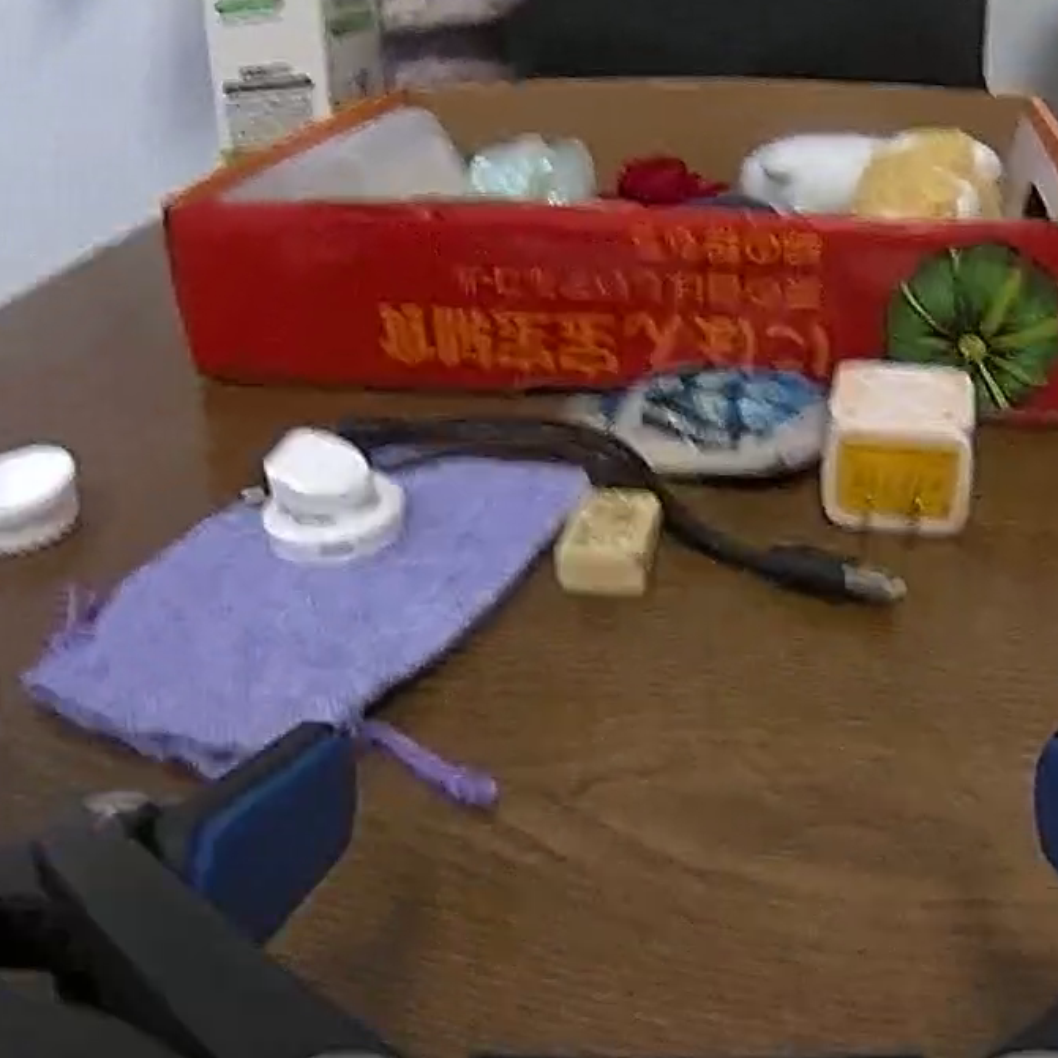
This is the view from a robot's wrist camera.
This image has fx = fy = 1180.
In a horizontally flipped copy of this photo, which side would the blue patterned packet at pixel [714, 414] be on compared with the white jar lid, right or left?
left

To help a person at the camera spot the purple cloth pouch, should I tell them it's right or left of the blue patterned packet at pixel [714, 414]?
left

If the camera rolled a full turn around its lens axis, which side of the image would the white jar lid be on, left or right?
left

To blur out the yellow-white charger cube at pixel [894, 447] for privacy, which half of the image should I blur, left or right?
right

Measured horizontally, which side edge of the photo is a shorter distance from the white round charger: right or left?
left

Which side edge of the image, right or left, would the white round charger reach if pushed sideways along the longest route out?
right

